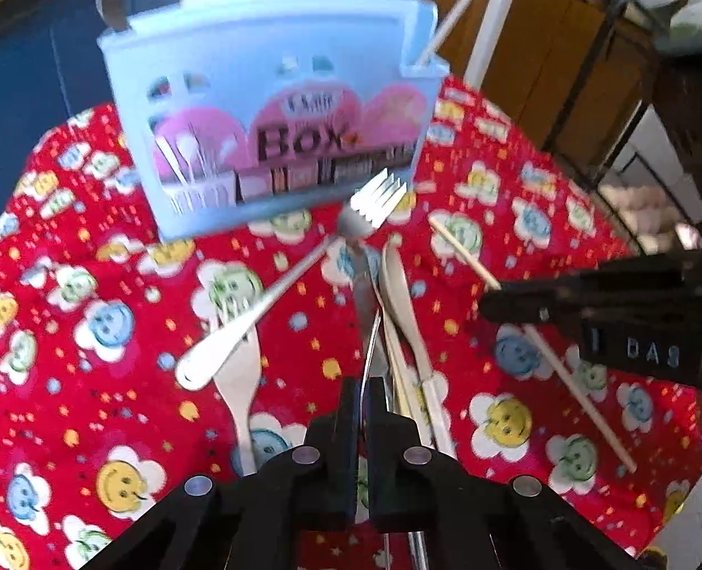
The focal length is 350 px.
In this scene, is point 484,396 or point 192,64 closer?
point 192,64

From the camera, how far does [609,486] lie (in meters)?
0.13

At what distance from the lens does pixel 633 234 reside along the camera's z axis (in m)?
0.31

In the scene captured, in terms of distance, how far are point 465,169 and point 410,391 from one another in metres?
0.21

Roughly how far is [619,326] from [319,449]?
3.67 inches

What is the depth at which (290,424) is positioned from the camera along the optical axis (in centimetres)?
14.9

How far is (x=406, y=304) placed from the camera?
0.19m

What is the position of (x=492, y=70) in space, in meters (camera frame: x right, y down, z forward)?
(0.520, -0.815, 1.051)

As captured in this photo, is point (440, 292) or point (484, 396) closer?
point (484, 396)

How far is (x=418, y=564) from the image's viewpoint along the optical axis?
0.12m

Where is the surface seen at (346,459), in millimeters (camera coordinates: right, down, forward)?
(-1, 43, 79)

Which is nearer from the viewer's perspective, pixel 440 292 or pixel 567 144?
pixel 440 292

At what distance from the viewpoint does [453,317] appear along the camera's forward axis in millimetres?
192

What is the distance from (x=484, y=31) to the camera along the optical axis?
1.04m

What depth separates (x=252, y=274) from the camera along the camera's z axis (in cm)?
18.3

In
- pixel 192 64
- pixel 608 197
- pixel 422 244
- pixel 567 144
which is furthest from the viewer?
pixel 567 144

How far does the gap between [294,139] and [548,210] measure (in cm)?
21.0

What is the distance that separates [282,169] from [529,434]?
200mm

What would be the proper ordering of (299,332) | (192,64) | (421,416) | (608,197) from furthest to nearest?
(608,197) → (299,332) → (421,416) → (192,64)

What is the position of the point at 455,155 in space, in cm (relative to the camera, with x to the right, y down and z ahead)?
(9.7, -12.2, 30.1)

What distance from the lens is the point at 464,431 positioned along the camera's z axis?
154 millimetres

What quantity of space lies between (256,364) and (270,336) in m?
0.02

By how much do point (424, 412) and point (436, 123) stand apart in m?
0.30
